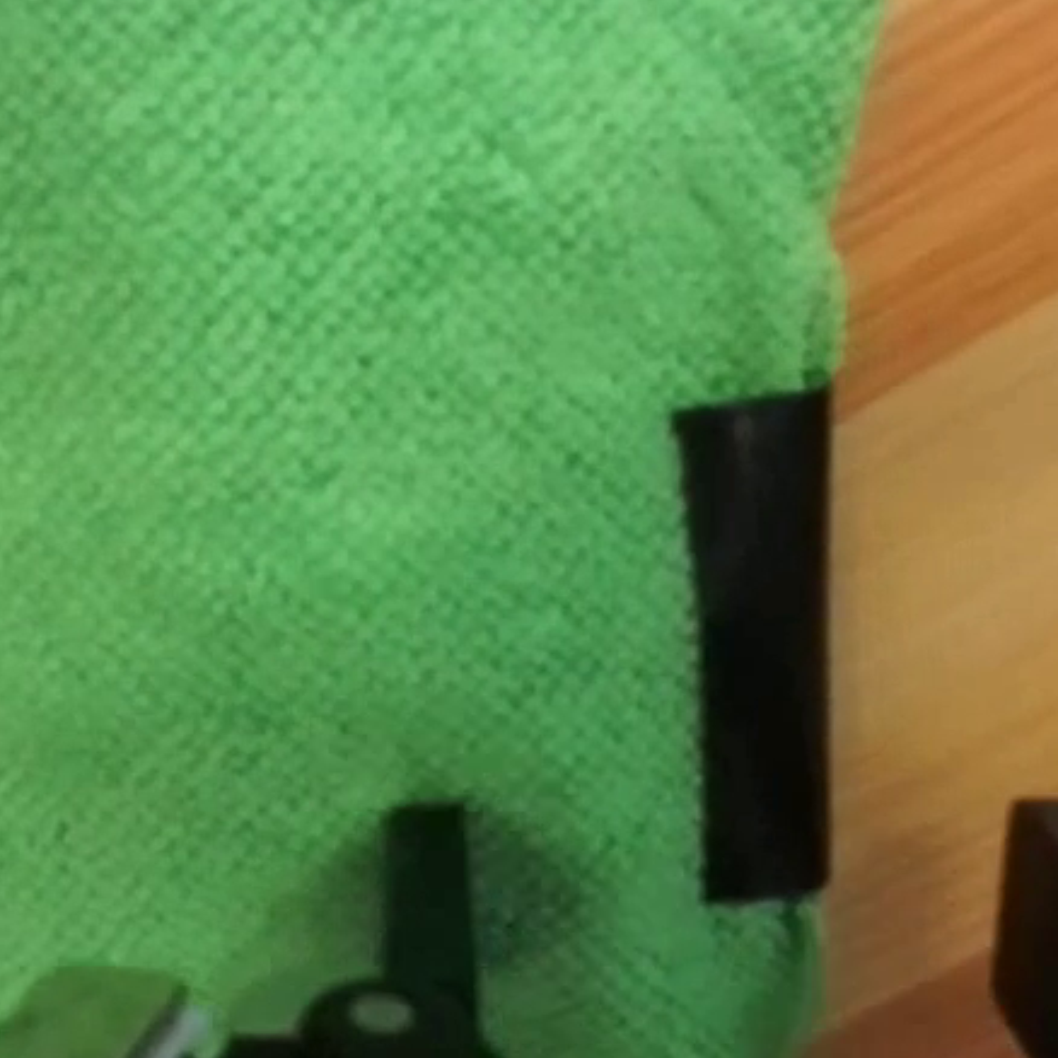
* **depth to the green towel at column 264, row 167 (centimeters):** 15
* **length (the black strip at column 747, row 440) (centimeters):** 5
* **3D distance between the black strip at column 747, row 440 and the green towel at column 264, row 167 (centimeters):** 5
